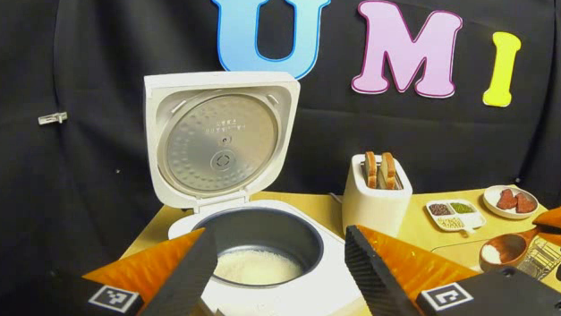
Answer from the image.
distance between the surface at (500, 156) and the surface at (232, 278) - 107.7 cm.
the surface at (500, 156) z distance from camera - 90.8 cm.
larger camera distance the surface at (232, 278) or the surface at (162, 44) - The surface at (162, 44).
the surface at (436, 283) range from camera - 8.8 cm.
